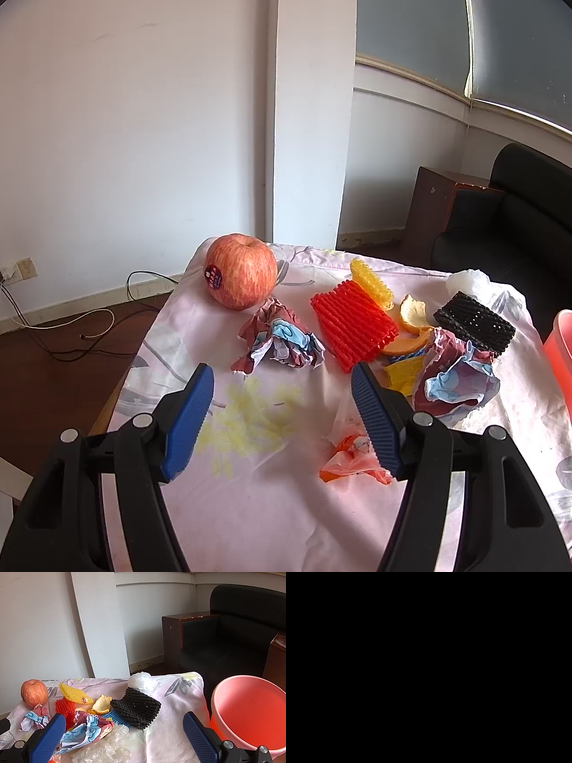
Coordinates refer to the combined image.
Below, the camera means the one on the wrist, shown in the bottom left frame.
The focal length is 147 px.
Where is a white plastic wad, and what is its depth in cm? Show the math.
Pixel: (143, 681)
Edges: (130, 676), (156, 688)
Size in the image = √((156 - 130)² + (688 - 676)²) = 29 px
Physical size ≈ 6.3 cm
Depth = focal length · physical size / size in the image = 147 · 6.3 / 29 = 31.9 cm
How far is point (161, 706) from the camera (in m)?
0.301
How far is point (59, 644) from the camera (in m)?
0.985
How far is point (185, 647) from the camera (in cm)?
87.9
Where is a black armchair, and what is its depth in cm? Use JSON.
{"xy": [238, 638], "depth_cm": 80.6}
